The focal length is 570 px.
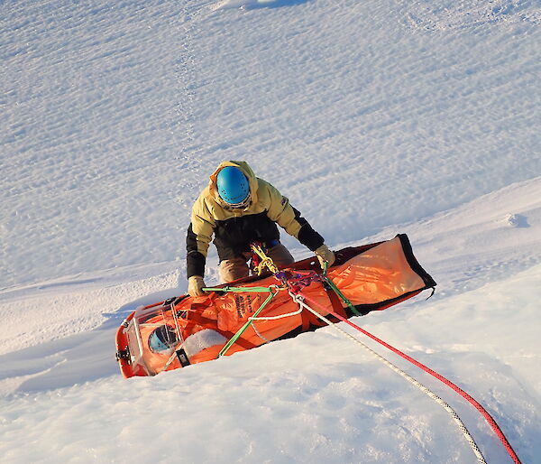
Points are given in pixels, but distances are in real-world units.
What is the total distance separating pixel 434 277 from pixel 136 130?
14.3 ft

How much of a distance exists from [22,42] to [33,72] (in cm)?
90

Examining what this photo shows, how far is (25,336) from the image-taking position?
13.3ft

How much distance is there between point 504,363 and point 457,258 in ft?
7.61

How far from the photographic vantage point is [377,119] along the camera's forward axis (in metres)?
6.52

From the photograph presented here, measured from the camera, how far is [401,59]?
24.6 feet

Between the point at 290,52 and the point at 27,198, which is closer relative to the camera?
the point at 27,198

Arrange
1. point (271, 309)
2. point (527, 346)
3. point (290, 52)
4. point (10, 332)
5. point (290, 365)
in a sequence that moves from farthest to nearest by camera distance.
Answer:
point (290, 52) → point (10, 332) → point (271, 309) → point (290, 365) → point (527, 346)

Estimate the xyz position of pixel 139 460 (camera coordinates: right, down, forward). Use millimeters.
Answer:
(-381, 663, 1665)

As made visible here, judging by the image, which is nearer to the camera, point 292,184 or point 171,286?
point 171,286

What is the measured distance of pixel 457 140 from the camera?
233 inches

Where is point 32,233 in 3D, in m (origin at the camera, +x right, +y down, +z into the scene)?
(-2.31, 0.01, 5.55)

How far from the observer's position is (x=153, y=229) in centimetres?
532

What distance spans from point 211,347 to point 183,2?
25.1 ft

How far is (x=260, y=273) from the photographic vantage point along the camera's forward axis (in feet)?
11.1

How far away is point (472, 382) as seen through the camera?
6.68 ft

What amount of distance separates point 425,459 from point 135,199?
15.3 feet

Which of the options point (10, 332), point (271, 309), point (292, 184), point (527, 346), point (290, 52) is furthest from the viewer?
point (290, 52)

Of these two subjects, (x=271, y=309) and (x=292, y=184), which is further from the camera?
(x=292, y=184)

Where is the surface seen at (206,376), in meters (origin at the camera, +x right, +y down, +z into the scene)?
(-0.29, 0.67, 2.66)

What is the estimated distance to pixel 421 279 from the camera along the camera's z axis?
3266 mm

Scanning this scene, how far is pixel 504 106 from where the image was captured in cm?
631

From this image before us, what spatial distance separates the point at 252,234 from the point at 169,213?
7.38ft
